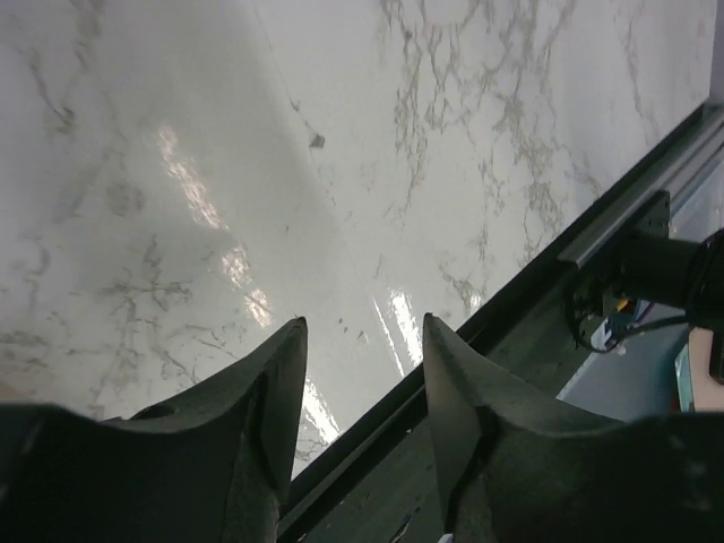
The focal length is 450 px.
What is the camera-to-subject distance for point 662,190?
1.524 ft

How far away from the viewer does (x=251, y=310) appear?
20.2 centimetres

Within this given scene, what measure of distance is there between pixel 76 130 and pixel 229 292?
0.268 ft

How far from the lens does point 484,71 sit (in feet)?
0.86

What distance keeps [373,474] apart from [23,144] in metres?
0.25

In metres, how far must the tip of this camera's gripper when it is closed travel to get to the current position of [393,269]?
0.11

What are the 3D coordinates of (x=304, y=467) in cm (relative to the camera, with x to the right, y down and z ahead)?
(-3.5, 10.8, 24.4)

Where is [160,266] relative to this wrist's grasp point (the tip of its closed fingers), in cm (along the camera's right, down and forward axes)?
(-8.0, -2.1, 2.4)

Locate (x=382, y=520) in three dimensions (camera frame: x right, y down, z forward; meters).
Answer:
(0.010, 0.165, 0.293)

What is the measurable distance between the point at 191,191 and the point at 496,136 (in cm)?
19.4

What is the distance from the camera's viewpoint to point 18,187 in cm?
14.0

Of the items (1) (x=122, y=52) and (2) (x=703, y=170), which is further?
(2) (x=703, y=170)

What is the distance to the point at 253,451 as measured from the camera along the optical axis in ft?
0.27

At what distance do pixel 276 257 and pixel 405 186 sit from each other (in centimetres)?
8.4

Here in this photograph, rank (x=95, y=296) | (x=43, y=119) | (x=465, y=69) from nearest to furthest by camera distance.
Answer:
1. (x=43, y=119)
2. (x=95, y=296)
3. (x=465, y=69)

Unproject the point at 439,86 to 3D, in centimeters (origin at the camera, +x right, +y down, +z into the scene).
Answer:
(3.9, -10.3, 24.2)

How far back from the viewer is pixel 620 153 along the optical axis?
39.7cm

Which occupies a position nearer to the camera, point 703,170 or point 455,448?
point 455,448

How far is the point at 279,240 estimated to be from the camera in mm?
203

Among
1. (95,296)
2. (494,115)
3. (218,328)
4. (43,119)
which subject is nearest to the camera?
(43,119)

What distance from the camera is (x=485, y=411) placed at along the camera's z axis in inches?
2.93

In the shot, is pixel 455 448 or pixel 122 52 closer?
pixel 455 448

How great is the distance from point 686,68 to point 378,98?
0.41 meters

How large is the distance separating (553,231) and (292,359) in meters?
0.29

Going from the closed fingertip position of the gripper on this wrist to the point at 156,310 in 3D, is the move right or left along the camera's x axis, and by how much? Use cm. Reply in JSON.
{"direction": "left", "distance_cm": 8.3}

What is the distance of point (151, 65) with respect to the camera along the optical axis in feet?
0.51

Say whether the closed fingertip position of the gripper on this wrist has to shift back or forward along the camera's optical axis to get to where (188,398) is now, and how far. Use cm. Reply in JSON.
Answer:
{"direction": "back", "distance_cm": 6.7}
